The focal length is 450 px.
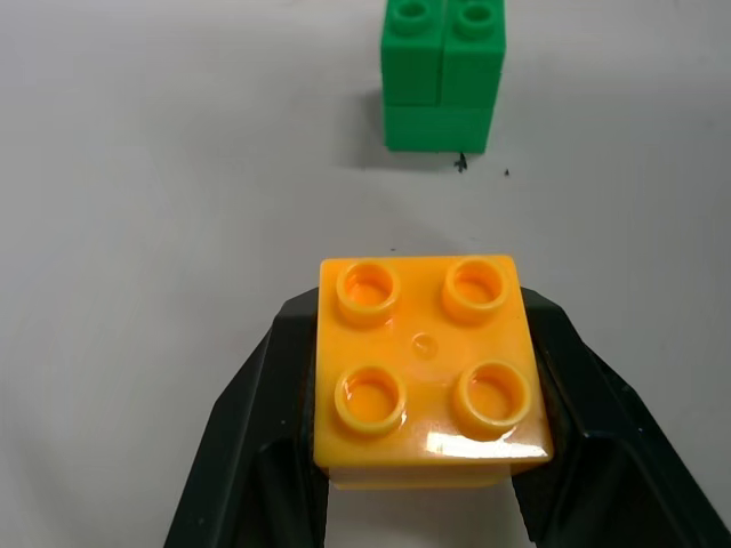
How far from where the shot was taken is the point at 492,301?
0.235 feet

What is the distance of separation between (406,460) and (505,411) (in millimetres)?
16

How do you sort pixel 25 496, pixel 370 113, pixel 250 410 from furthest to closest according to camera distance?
pixel 370 113 > pixel 25 496 > pixel 250 410

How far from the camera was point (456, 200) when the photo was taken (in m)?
0.14

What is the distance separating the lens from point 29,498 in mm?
106

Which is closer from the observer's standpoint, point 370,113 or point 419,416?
point 419,416

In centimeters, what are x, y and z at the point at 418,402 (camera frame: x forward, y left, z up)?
(6.7, -0.8, -1.9)

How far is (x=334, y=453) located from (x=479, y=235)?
0.09 metres

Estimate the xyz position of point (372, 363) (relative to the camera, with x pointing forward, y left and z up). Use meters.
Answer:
(0.066, -0.001, -0.013)

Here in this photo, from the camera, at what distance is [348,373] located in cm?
6.6

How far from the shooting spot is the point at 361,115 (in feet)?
0.51

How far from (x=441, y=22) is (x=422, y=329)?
0.08 metres

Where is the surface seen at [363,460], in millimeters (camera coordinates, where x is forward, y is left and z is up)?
(64, 0, -26)

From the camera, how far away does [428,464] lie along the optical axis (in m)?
0.06

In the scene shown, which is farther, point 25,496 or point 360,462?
point 25,496

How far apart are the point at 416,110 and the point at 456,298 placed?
0.251 feet

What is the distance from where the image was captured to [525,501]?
0.07m

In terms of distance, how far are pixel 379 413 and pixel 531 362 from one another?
25 mm

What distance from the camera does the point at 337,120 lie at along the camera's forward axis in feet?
0.51

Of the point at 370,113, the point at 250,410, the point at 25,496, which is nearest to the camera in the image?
the point at 250,410

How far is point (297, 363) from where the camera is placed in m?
0.07

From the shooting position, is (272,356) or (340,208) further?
(340,208)
